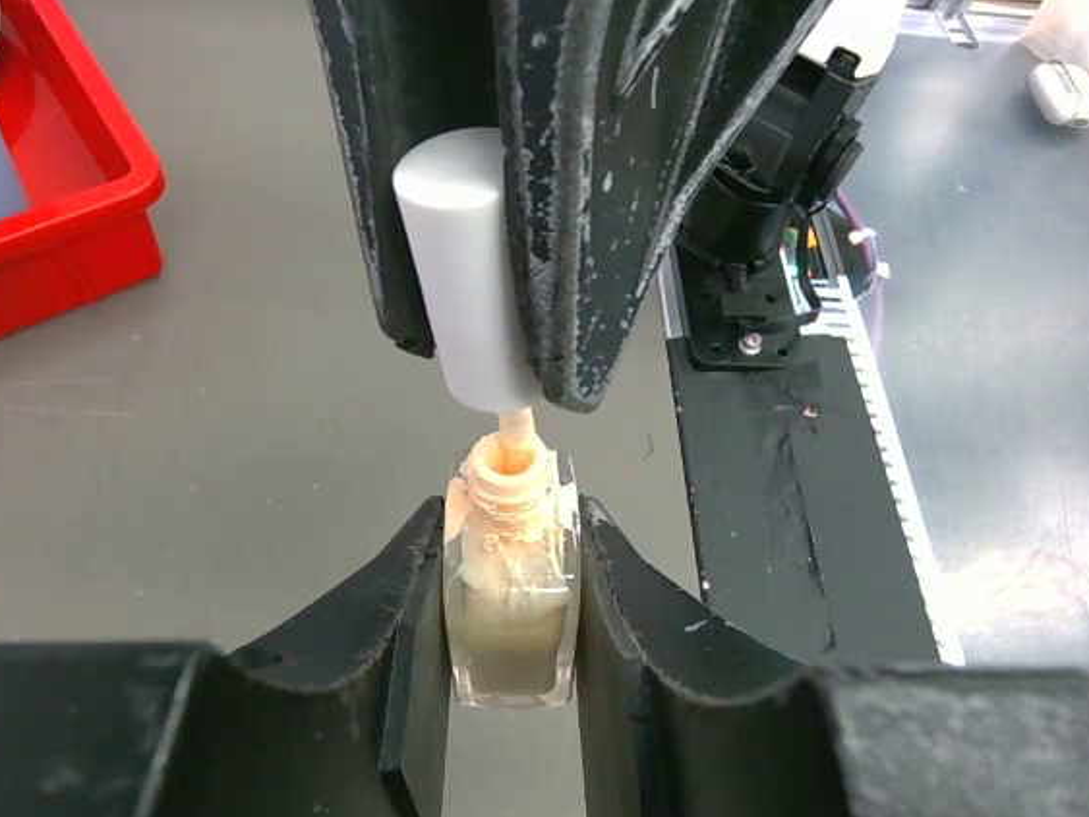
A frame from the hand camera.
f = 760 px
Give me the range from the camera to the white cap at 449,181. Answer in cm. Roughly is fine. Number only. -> 8
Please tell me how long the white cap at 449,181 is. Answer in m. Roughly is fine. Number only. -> 0.03
